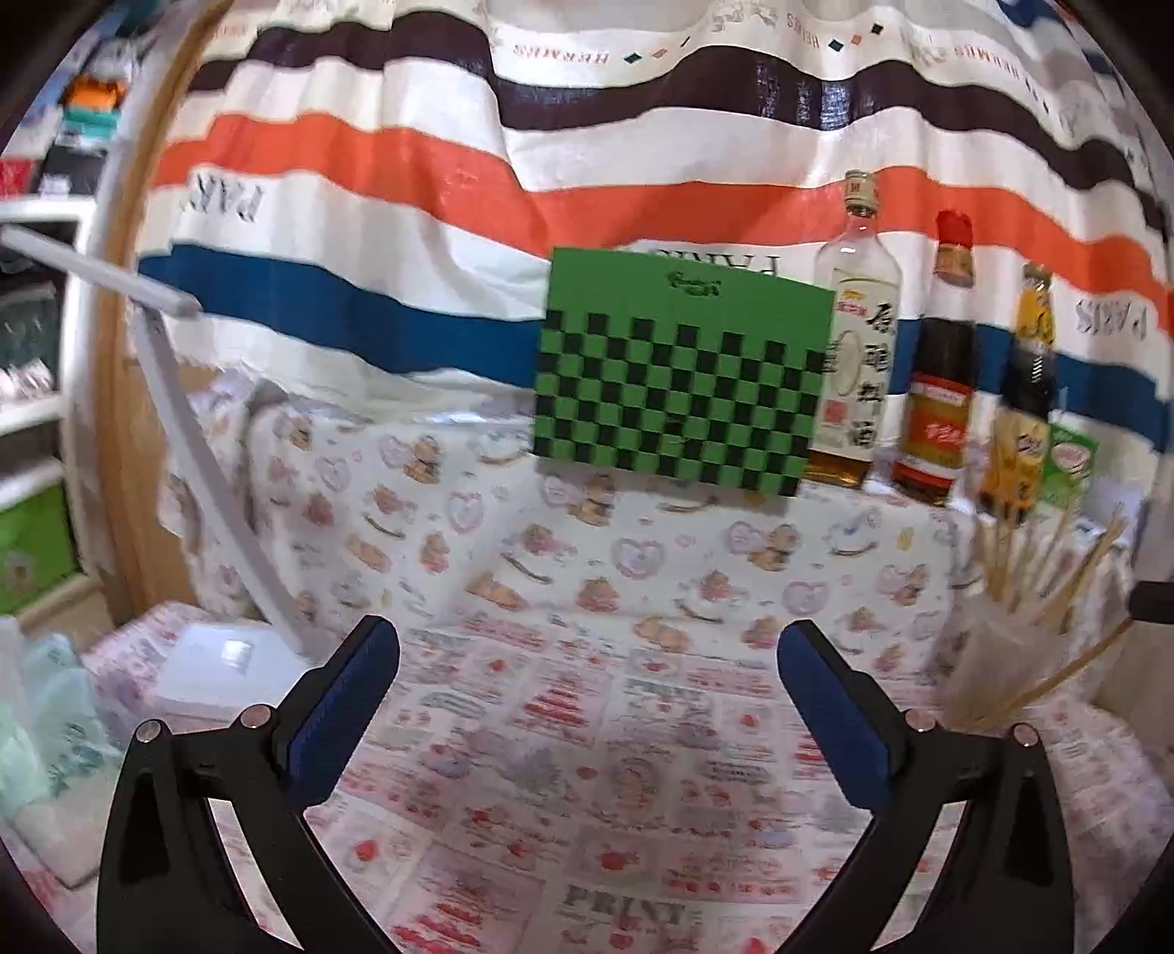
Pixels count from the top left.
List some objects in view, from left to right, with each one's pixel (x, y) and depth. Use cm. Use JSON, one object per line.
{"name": "green checkered box", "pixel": [672, 368], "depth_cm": 24.9}
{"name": "clear glass bottle", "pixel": [864, 277], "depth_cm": 25.2}
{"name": "clear glass bottle", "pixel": [931, 456], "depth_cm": 28.1}

